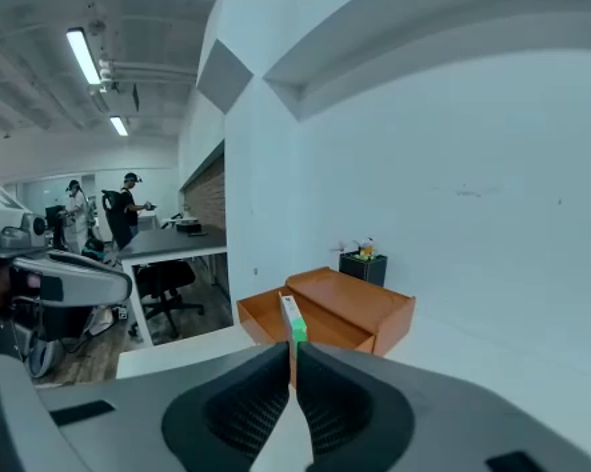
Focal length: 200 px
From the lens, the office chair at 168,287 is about 1433 millimetres away.
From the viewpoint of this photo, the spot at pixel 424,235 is 422 millimetres away.
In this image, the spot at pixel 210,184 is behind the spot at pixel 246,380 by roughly 2334 millimetres.
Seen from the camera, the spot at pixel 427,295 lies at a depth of 419 millimetres.
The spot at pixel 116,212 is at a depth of 1275 millimetres.
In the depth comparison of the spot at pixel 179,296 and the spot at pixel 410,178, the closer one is the spot at pixel 410,178.
